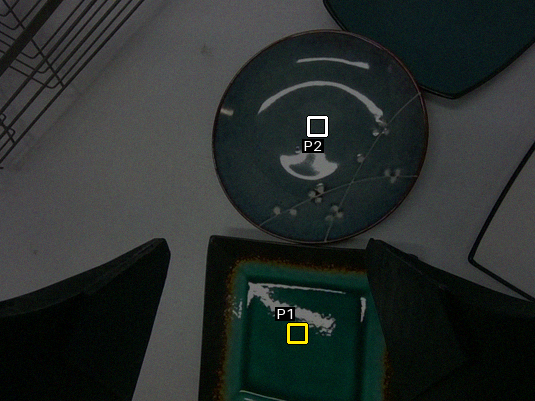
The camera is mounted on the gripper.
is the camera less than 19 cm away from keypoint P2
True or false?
false
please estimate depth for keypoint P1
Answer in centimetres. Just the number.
33.2
